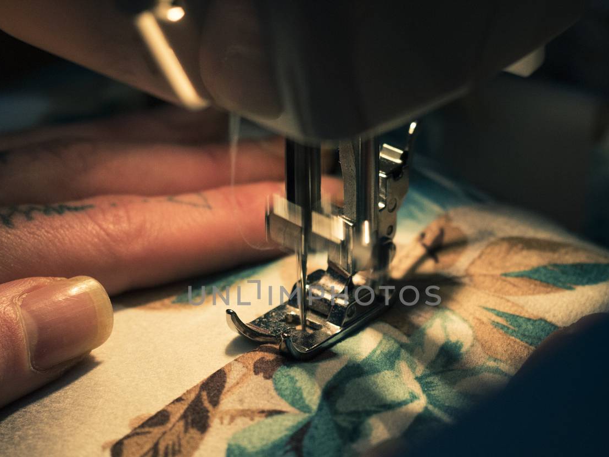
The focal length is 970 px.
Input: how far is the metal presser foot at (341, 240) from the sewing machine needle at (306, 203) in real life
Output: 0.009 m
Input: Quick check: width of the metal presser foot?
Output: 0.023 m
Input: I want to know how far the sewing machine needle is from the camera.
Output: 0.168 m
